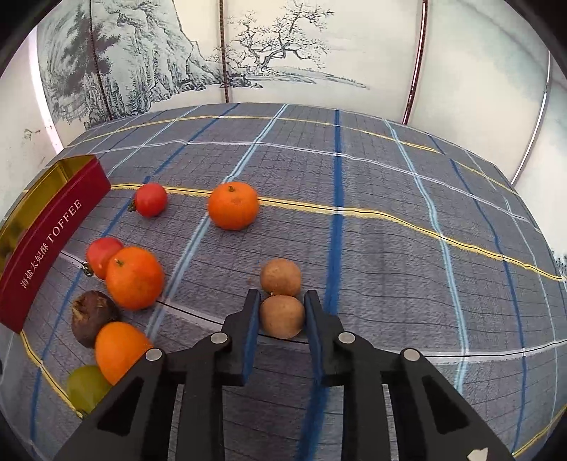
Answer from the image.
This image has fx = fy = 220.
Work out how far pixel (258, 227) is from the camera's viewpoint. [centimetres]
16.7 centimetres
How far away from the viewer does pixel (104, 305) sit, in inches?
3.9 inches
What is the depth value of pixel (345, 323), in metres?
0.119 metres
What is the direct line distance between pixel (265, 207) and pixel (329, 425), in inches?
6.4 inches
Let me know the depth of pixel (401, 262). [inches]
5.7 inches
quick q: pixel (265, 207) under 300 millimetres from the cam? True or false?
True
